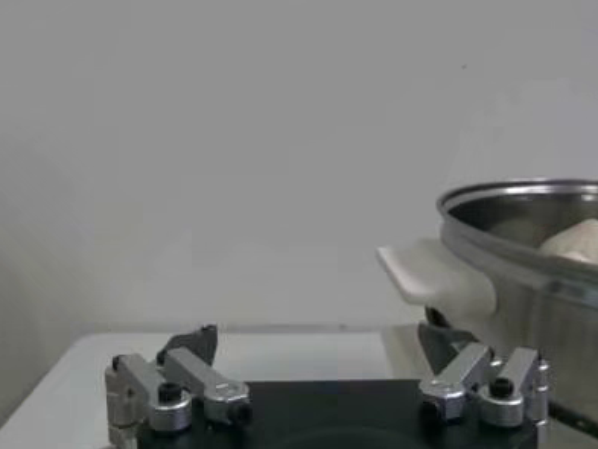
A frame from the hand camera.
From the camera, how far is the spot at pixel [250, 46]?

Estimated at 55.4 cm.

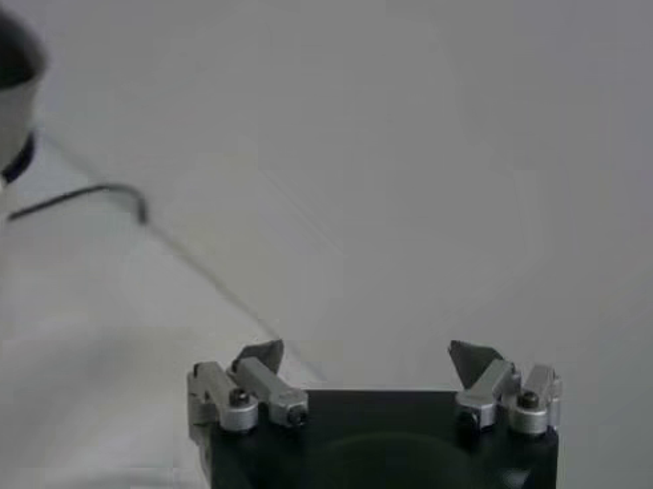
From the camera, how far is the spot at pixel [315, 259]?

Estimated at 51.7 cm.

